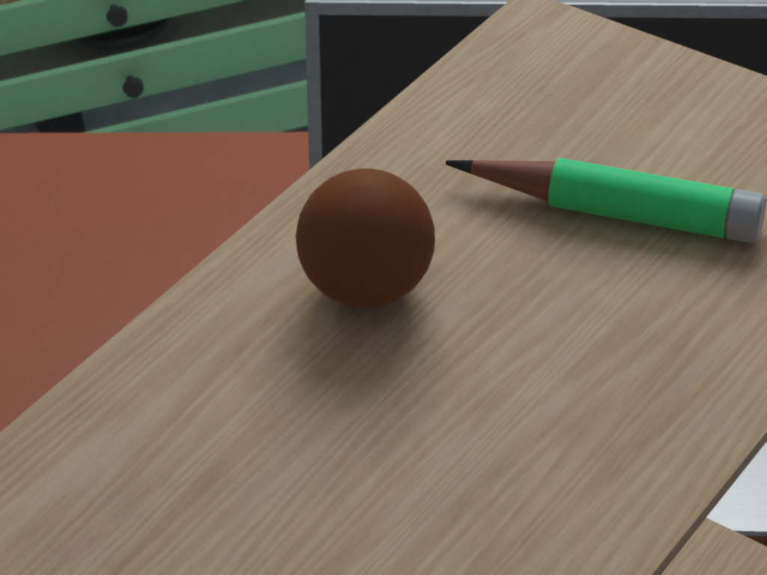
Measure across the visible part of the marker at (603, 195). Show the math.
Physical size ≈ 1.6 cm
Edges: (600, 214), (609, 167)
Apparent size = √((609 − 600)² + (214 − 167)²) = 48 px
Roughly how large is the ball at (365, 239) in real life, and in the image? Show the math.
Physical size ≈ 4.2 cm
Edges: (365, 168), (365, 307)
Apparent size = 307 − 168 = 139 px
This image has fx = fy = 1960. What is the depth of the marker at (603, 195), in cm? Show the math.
Distance = focal length × physical size ÷ apparent size = 1960 × 1.6 ÷ 48 = 65.3 cm
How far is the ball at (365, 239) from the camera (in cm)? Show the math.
Distance = focal length × physical size ÷ apparent size = 1960 × 4.2 ÷ 139 = 59.2 cm
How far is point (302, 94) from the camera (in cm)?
262.8
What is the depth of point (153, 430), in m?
0.576
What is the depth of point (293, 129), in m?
2.684
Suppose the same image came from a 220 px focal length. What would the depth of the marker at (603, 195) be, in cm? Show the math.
Distance = focal length × physical size ÷ apparent size = 220 × 1.6 ÷ 48 = 7.3 cm
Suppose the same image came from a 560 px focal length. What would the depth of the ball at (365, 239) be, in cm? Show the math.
Distance = focal length × physical size ÷ apparent size = 560 × 4.2 ÷ 139 = 16.9 cm
